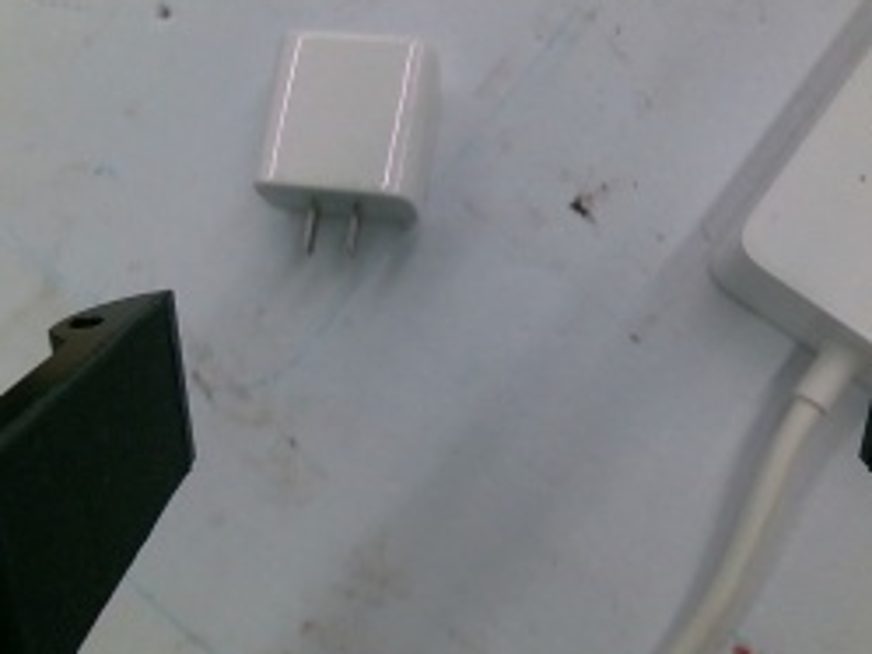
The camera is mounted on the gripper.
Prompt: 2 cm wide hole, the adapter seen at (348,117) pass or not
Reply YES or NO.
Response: NO.

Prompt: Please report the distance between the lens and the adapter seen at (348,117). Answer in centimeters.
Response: 21.4

